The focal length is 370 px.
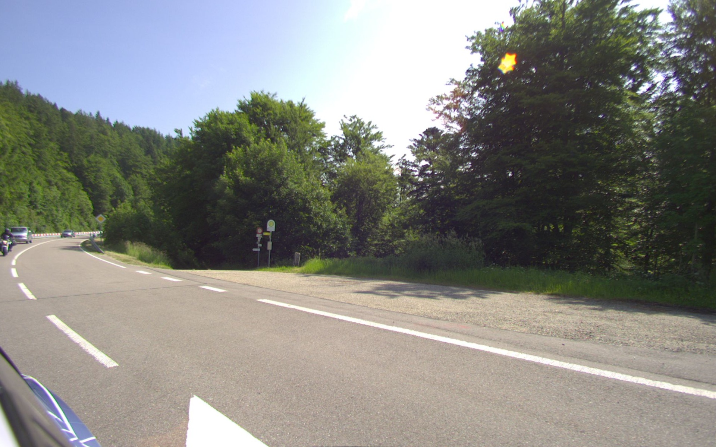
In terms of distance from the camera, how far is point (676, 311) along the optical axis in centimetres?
1007

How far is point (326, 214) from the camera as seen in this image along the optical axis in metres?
24.3

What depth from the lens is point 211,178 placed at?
35.1 meters

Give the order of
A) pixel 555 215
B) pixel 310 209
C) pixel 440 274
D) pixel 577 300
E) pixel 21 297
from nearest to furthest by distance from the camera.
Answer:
pixel 21 297
pixel 577 300
pixel 440 274
pixel 555 215
pixel 310 209

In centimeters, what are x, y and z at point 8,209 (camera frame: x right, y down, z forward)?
(-5804, -210, 6279)

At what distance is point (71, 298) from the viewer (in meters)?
8.61

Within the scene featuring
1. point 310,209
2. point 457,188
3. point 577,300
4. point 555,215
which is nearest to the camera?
point 577,300

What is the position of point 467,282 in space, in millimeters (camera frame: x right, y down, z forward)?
(4638, 2375, 14993)

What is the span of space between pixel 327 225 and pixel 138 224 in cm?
1982

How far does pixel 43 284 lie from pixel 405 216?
1151 inches

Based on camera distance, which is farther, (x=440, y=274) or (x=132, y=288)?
(x=440, y=274)

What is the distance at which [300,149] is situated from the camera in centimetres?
3294

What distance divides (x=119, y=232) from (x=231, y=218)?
20.4 meters

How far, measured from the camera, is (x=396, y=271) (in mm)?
17212

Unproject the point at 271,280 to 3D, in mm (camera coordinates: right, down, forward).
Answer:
(-3036, 2120, 13902)

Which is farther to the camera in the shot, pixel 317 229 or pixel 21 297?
pixel 317 229

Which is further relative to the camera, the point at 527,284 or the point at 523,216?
the point at 523,216

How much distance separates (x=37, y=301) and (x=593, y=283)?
16.1m

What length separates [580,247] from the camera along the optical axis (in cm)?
1995

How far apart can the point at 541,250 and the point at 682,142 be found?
29.6ft

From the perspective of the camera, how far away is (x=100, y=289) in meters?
10.2

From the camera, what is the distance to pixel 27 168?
65.9 meters

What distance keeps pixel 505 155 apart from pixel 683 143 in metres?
9.60
